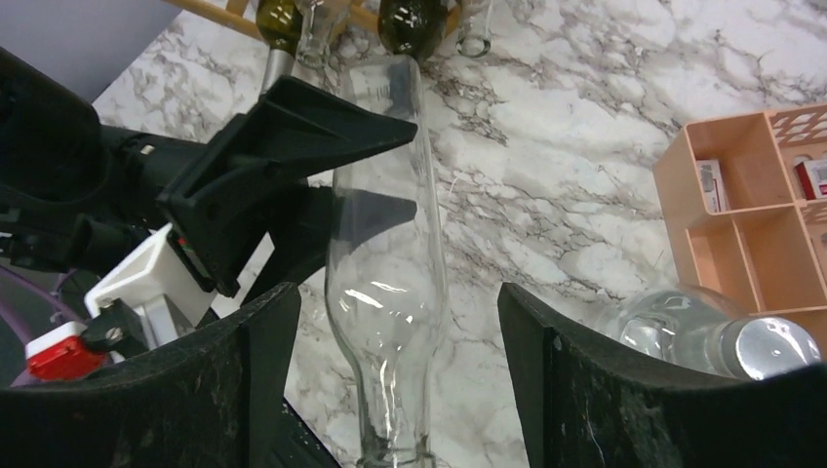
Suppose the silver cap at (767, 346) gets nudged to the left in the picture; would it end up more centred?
Yes
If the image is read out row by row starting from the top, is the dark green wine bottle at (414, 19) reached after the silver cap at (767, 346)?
No
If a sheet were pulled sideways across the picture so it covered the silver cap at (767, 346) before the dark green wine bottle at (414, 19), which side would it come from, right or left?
Right
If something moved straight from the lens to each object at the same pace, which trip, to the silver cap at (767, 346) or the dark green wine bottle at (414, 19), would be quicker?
The silver cap
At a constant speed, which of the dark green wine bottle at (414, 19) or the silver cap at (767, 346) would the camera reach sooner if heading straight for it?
The silver cap
